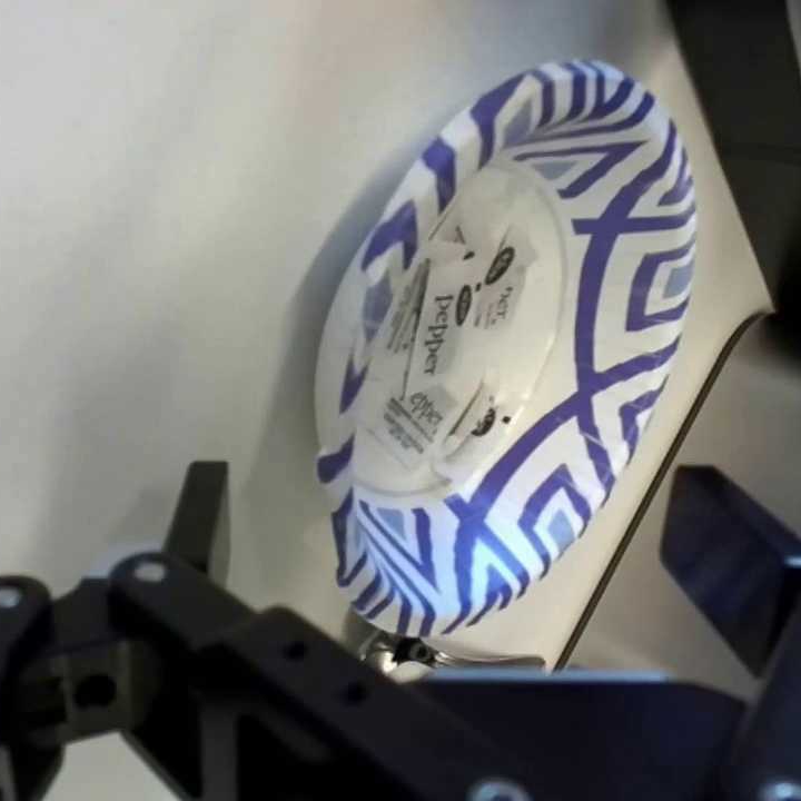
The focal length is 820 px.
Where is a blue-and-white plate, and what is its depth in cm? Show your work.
Pixel: (565, 140)
Edge pixels: (347, 594), (653, 96)
Apparent size = sqrt((653 - 347)^2 + (594 - 96)^2) = 584 px
True size: about 13.8 cm
Distance from the camera = focal length * true size / apparent size = 820 * 13.8 / 584 = 19.4 cm
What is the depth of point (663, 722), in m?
0.088
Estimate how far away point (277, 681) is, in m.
0.085
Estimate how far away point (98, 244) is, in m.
0.154
